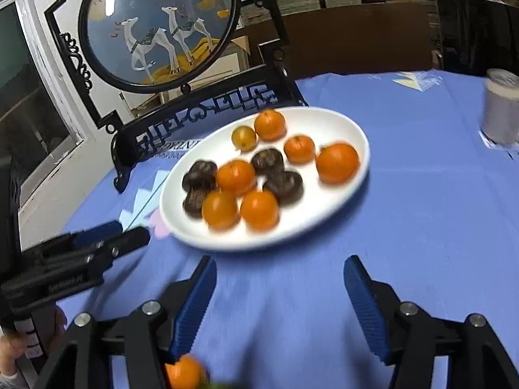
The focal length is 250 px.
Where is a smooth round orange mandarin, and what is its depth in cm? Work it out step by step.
Pixel: (259, 206)
Endpoints: (240, 211), (278, 211)
Span in pixels = 278 - 240 = 38 px
Physical span ≈ 3.6 cm
Distance = focal length · physical span / span in pixels = 250 · 3.6 / 38 = 23.7 cm
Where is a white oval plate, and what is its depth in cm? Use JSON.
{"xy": [325, 126], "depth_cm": 32.9}
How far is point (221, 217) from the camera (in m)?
0.24
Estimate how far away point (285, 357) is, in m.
0.15
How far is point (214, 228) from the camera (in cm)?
24.5
